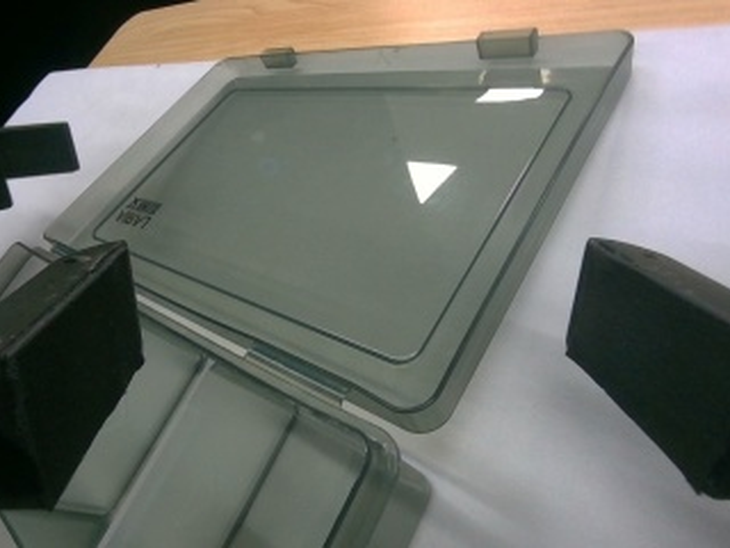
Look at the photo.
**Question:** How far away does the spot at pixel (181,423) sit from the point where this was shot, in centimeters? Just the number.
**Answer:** 16.5

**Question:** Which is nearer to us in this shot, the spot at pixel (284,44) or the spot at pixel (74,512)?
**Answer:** spot at pixel (74,512)

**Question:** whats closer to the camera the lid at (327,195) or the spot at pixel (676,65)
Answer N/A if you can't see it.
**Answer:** spot at pixel (676,65)

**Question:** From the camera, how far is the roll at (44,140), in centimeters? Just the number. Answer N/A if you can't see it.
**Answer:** N/A

